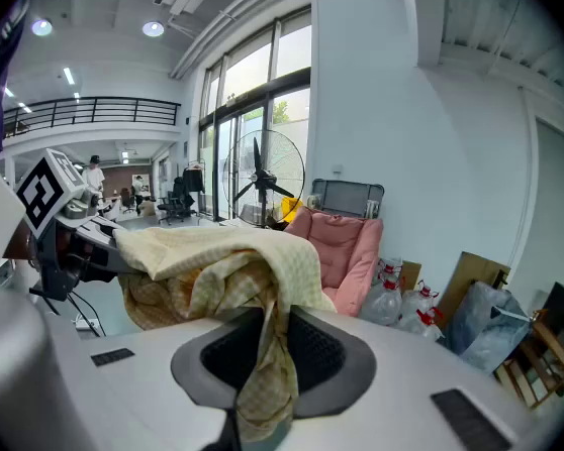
<question>Hey, which is nearer the camera, pixel column 381, row 220 or pixel column 400, row 194?</question>
<answer>The nearer one is pixel column 381, row 220.</answer>
<question>Calculate the distance from pixel column 416, row 233 to pixel column 255, row 126.</question>
<answer>Approximately 292.7 centimetres.</answer>
<question>What is the depth separation between pixel column 326, row 227 and pixel column 255, row 126, the farther of the two?</question>
<answer>About 143.7 centimetres further away.</answer>
<question>Please report the distance between the lens and pixel column 209, row 184.</question>
<answer>It's 368.9 centimetres away.</answer>
<question>If you stretched a string from pixel column 326, row 227 straight to pixel column 360, row 222, how long would it be?</question>
<answer>24.0 centimetres or so.</answer>
<question>How far away from the viewer does pixel column 416, row 233 sit?</question>
<answer>It's about 116.2 centimetres away.</answer>
<question>Measure the straight-line distance from pixel column 381, row 220 to pixel column 400, row 194.</question>
<answer>Just about 57.2 centimetres.</answer>
